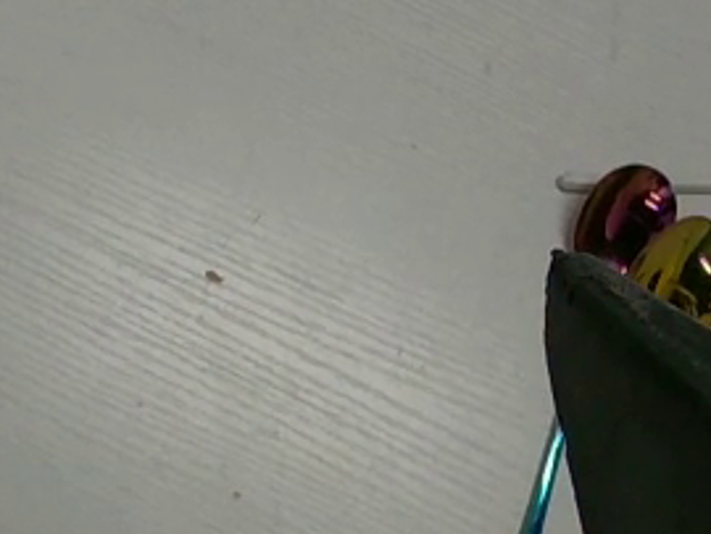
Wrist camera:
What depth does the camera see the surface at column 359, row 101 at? 42.8 cm.
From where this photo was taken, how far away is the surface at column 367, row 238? 41.5 cm.
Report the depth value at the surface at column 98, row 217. 38.6 cm.
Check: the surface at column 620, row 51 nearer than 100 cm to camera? Yes.
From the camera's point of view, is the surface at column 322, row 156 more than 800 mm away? No.
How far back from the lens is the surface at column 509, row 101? 44.8 cm.
